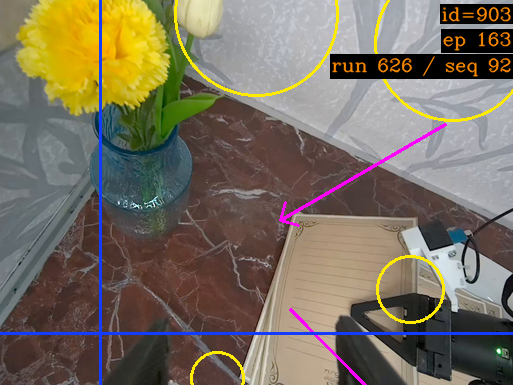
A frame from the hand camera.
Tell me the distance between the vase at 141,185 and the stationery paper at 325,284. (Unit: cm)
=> Approximately 27.6 cm
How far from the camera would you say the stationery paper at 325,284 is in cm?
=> Approximately 40.2 cm
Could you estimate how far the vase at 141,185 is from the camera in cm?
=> Approximately 31.0 cm
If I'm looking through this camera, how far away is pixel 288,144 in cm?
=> Approximately 56.7 cm
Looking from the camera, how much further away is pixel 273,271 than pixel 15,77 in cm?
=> Approximately 17.4 cm
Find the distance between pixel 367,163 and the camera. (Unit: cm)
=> Approximately 60.7 cm
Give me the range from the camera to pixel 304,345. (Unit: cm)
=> Approximately 38.6 cm
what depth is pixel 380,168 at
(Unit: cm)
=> Approximately 61.2 cm
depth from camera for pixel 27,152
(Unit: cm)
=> Approximately 33.9 cm
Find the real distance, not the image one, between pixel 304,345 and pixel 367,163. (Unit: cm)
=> Approximately 37.9 cm
